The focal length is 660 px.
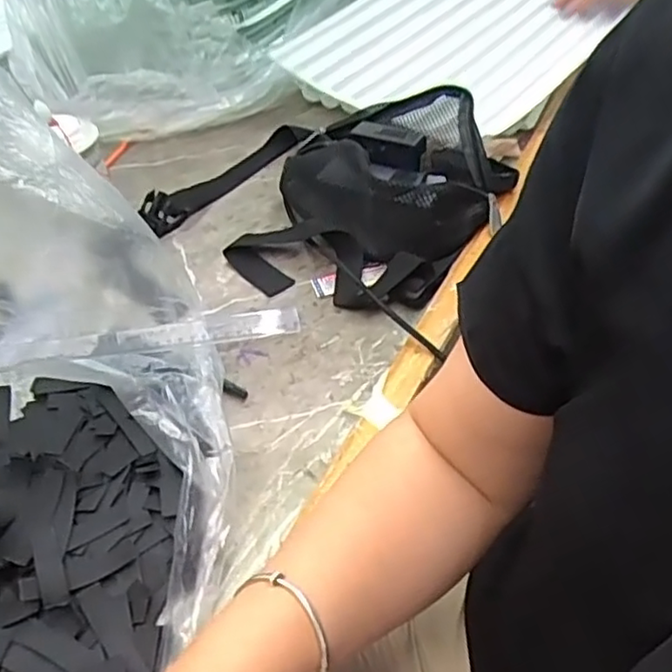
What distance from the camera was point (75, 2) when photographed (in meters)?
0.765

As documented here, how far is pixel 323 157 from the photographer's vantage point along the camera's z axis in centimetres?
70.0

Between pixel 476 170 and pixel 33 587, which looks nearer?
pixel 33 587

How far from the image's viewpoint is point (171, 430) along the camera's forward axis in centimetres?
42.1

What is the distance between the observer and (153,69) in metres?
0.811

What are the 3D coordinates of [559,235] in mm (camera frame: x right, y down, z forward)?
(85, -38, 252)

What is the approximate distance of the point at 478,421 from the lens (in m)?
0.329

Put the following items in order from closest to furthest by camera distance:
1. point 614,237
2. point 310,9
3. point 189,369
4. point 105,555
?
1. point 614,237
2. point 105,555
3. point 189,369
4. point 310,9

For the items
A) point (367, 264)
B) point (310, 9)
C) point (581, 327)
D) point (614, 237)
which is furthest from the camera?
point (310, 9)

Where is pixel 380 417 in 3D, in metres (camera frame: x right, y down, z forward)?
(0.033, 0.061, 0.492)

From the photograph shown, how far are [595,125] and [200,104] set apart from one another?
687 mm

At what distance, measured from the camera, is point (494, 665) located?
34.9 centimetres

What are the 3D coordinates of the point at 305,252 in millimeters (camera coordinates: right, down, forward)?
(-30, -84, 656)

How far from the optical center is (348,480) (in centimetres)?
36.2

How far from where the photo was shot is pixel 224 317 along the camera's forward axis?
0.596 m

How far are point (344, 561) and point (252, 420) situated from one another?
0.209 metres

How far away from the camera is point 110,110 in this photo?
2.636ft

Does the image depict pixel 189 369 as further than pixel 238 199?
No

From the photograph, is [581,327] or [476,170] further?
[476,170]

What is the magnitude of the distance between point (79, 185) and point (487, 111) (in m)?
0.521

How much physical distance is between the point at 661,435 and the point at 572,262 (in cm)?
6.7

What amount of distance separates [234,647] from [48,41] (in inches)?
31.80

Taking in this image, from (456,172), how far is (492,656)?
1.557 ft
